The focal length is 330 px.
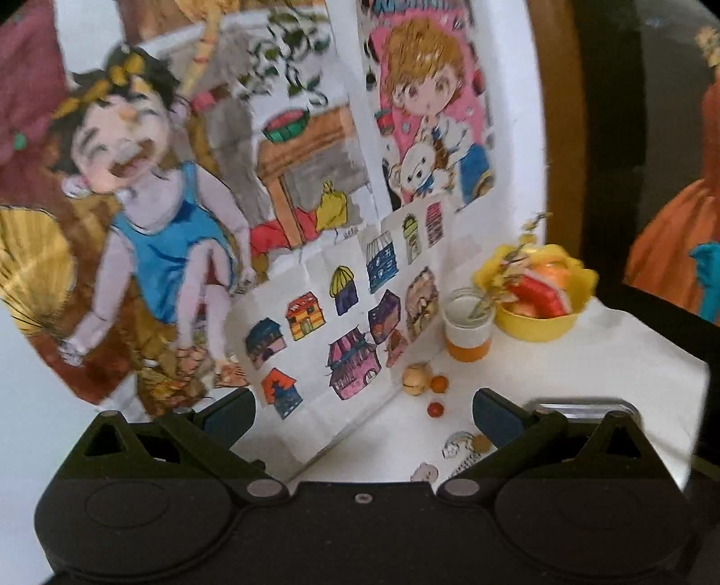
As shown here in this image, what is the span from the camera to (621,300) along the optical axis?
73.8 centimetres

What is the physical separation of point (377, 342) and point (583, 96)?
1.728ft

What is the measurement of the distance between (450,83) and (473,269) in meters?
0.325

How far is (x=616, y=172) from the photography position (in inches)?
22.17

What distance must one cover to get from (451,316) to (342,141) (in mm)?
319

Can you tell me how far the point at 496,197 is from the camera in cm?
55.6

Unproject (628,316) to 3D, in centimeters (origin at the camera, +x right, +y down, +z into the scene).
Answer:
(53.9, 1.1, 52.7)

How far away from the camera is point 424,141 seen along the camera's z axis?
1.290 ft

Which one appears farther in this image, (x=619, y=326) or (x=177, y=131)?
(x=619, y=326)

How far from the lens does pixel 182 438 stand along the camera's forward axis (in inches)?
2.76

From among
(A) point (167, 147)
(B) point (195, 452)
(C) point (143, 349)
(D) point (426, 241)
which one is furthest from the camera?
(D) point (426, 241)

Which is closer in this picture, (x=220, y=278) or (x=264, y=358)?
(x=220, y=278)

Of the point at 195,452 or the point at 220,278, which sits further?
the point at 220,278

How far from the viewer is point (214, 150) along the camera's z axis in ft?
0.779

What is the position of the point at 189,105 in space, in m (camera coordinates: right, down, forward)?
(-0.138, -0.163, 0.205)

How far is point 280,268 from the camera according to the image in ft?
1.082

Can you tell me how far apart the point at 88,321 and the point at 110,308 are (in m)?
0.024

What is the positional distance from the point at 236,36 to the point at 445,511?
32.9cm

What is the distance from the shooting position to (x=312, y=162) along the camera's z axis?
30.4 centimetres

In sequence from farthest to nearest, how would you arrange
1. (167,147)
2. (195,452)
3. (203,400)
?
(203,400) → (167,147) → (195,452)

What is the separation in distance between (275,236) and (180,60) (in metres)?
0.191

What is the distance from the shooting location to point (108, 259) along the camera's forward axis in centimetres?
20.7

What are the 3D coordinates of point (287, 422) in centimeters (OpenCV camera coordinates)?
(-9.9, 14.7, 41.7)
